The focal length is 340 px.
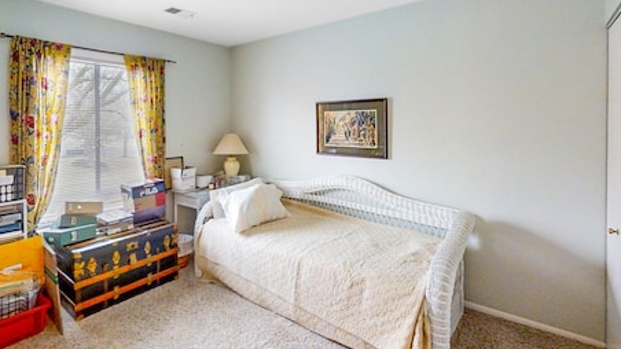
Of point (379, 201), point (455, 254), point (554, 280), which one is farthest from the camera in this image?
point (379, 201)

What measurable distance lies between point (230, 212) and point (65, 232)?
1.31 m

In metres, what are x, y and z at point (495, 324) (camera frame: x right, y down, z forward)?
(1.30, 1.07, 2.75)

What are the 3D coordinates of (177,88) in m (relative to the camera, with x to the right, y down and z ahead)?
(-1.49, -0.96, 3.62)

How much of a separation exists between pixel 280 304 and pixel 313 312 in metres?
0.31

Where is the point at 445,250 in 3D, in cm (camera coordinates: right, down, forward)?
(78, 45, 221)

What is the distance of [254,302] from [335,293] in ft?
2.72

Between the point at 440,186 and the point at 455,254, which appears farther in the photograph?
the point at 440,186

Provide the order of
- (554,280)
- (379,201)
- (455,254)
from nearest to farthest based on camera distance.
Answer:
(455,254), (554,280), (379,201)

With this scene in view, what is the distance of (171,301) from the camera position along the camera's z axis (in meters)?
2.77

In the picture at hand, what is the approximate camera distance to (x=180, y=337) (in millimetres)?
2337

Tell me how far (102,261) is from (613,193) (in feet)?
11.2

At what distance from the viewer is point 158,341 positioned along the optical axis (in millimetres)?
2274

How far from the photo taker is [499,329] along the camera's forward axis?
8.87ft

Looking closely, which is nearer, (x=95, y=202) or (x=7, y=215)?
(x=7, y=215)

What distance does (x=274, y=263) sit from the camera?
2.64 metres

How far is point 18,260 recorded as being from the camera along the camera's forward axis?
2346mm

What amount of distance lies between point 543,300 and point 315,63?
2.70 meters

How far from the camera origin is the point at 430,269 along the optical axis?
80.6 inches

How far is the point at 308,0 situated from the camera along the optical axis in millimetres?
2795

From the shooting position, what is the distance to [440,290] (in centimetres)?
195

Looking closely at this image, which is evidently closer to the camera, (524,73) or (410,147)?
(524,73)

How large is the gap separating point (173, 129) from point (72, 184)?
1149 mm
